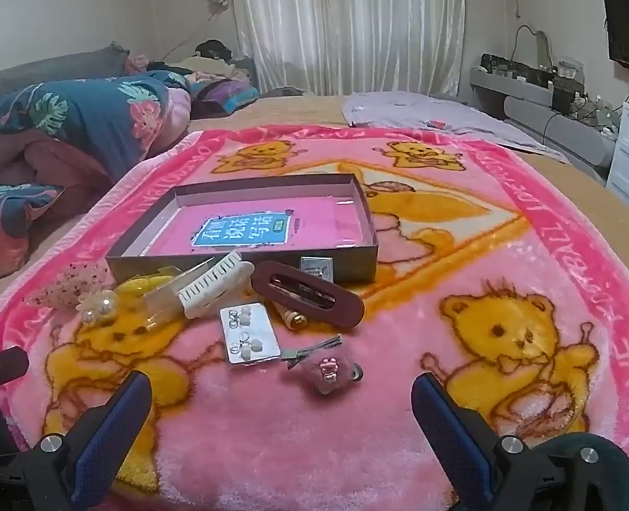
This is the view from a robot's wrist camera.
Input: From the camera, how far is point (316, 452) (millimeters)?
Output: Depth: 192 millimeters.
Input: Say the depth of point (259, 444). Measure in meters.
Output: About 0.197 meters from the camera.
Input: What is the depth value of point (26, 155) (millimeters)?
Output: Its depth is about 509 millimeters.
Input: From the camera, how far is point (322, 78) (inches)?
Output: Close to 101.1 inches.
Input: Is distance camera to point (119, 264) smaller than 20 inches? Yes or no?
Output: yes
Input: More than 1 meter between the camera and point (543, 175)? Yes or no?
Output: no
